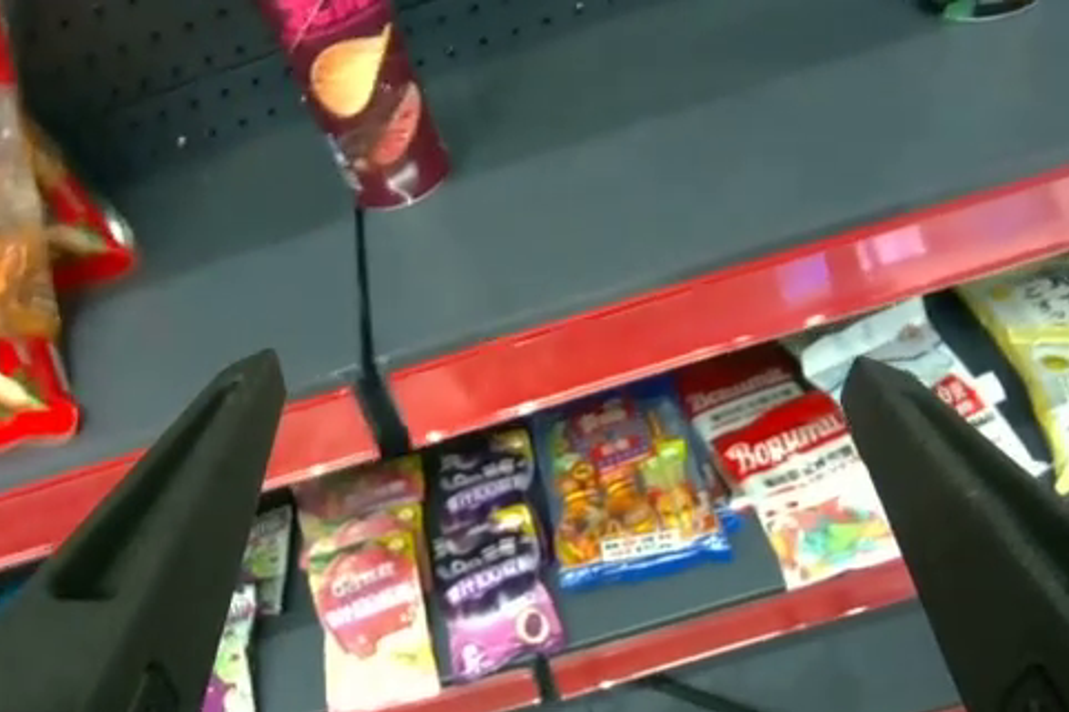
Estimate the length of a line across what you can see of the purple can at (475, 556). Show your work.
True span ≈ 11.4 cm
Edge pixels: (433, 564), (542, 545)
Span in pixels = sqrt((542 - 433)^2 + (564 - 545)^2) = 111 px
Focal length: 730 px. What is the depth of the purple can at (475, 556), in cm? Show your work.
Distance from the camera = focal length * true span / span in pixels = 730 * 11.4 / 111 = 75.0 cm
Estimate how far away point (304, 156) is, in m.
0.501
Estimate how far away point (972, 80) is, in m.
0.377
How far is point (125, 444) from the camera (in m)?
0.363
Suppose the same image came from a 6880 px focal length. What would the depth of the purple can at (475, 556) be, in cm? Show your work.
Distance from the camera = focal length * true span / span in pixels = 6880 * 11.4 / 111 = 706.6 cm
